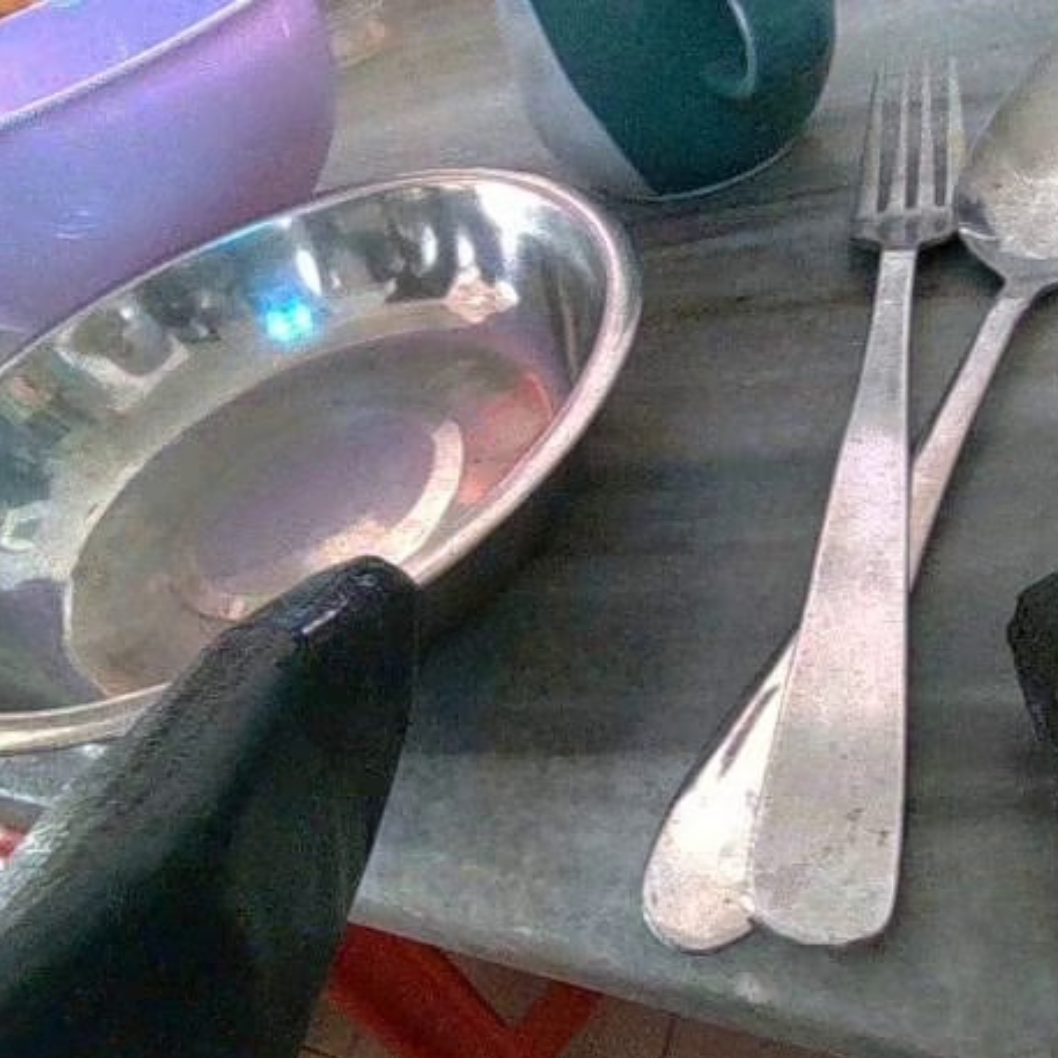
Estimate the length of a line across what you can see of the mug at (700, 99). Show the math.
True span ~ 6.6 cm
Edges: (524, 99), (818, 99)
Apparent span = 818 - 524 = 294 px
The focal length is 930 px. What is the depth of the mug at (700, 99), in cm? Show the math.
Distance = focal length * true span / apparent span = 930 * 6.6 / 294 = 20.9 cm
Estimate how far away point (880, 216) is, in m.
0.18
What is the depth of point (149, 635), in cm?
16.4
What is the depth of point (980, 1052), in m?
0.09
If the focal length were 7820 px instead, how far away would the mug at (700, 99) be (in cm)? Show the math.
Distance = focal length * true span / apparent span = 7820 * 6.6 / 294 = 175.6 cm
